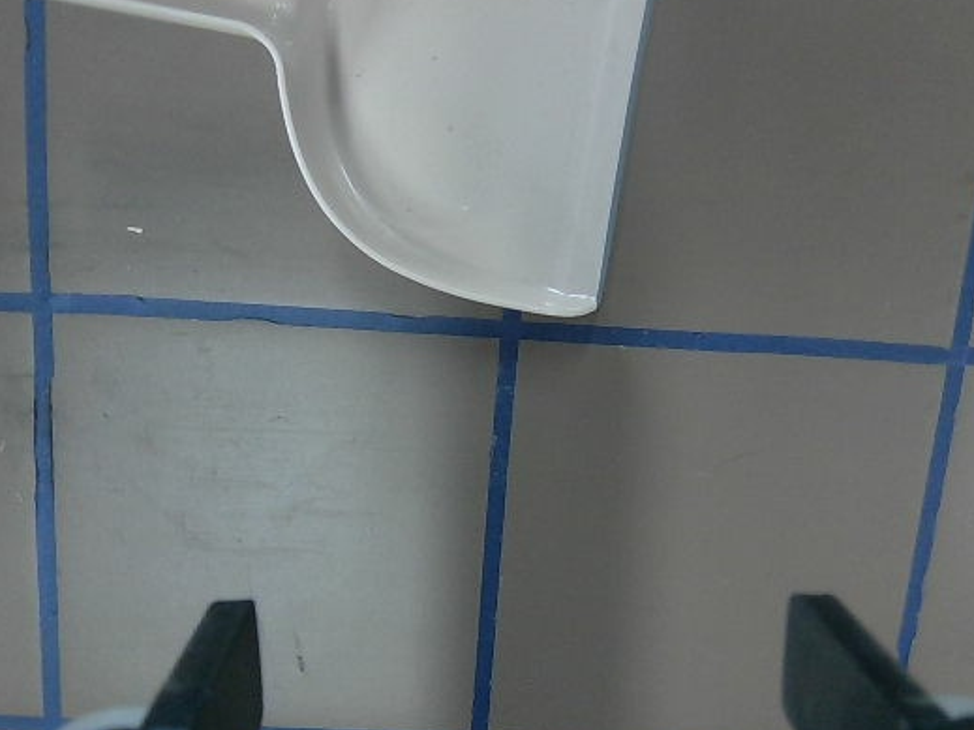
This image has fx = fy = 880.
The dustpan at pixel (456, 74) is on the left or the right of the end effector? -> Should be left.
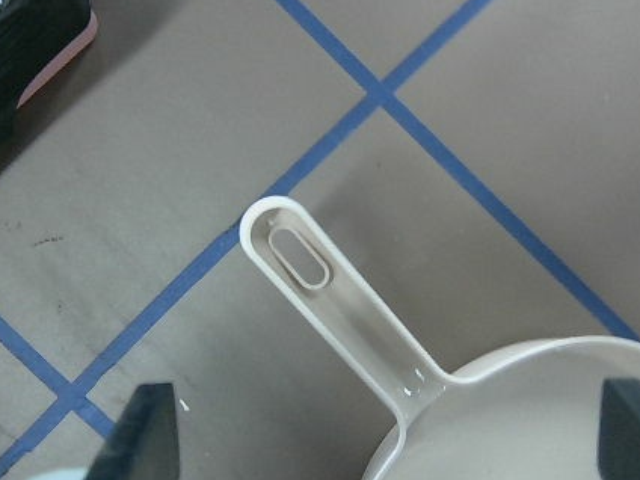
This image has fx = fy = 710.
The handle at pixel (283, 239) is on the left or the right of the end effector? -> Should be left.
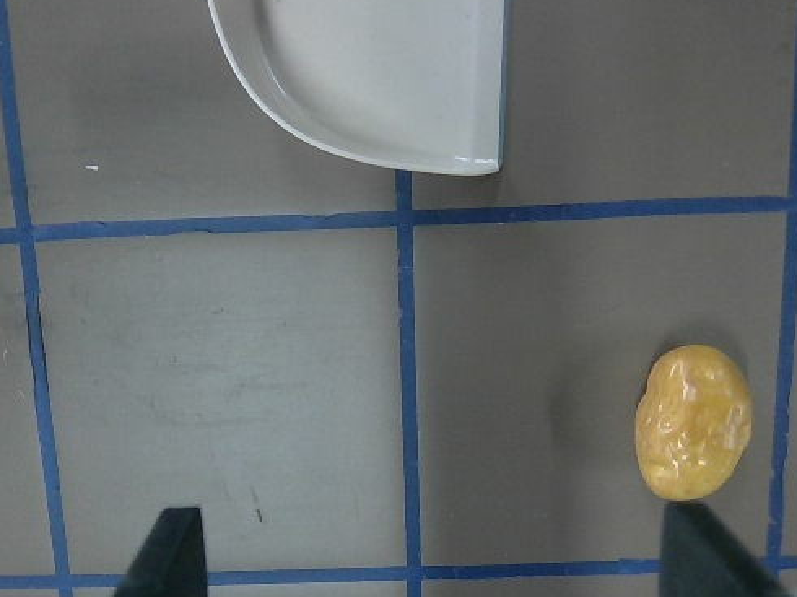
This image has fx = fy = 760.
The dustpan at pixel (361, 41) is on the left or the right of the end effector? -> Should be left.
